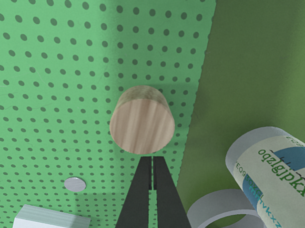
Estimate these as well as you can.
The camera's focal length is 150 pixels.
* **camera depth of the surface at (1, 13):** 3.5 inches
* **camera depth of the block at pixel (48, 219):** 6.4 inches
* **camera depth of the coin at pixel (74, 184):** 6.0 inches
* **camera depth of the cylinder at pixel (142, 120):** 3.6 inches
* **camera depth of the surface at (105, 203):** 6.8 inches
